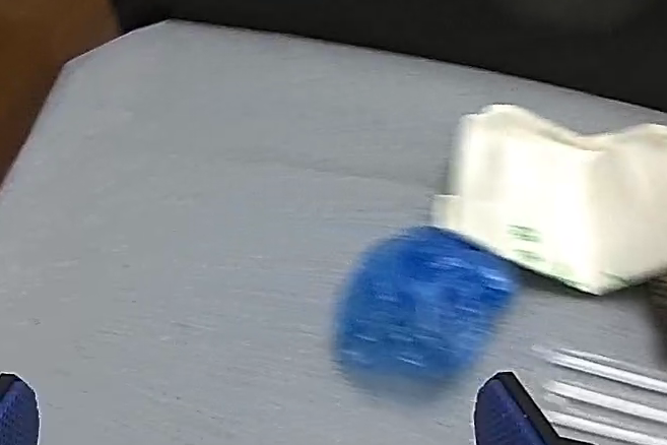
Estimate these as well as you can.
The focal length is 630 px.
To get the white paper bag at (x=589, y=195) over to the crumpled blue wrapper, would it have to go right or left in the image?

left

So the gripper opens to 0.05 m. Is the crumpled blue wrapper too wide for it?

yes

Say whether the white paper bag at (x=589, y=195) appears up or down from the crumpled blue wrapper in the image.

up

